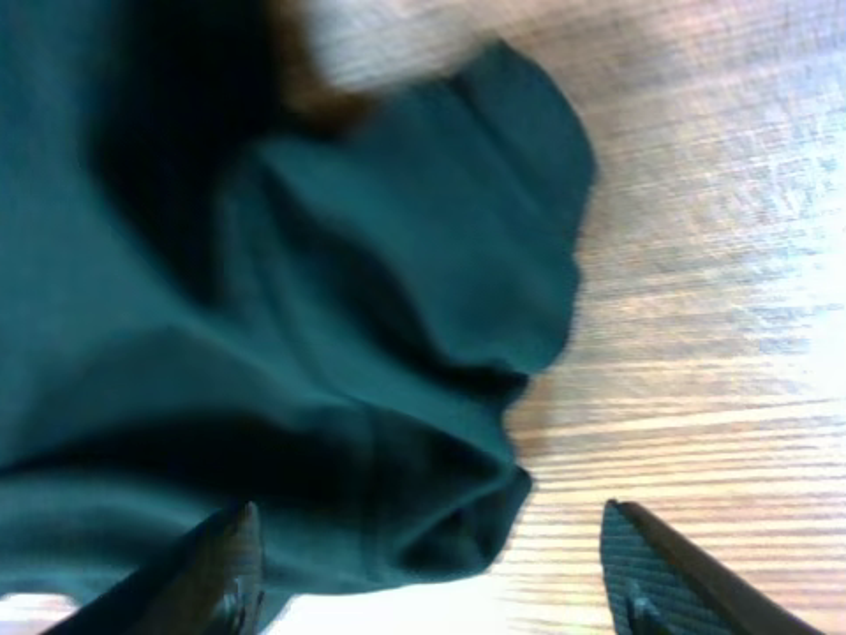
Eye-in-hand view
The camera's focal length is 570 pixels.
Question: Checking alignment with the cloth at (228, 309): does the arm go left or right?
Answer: left

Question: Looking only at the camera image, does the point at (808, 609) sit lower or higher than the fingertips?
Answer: lower

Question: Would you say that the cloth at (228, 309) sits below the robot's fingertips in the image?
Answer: no

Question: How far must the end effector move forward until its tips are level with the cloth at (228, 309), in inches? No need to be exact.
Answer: 3 inches

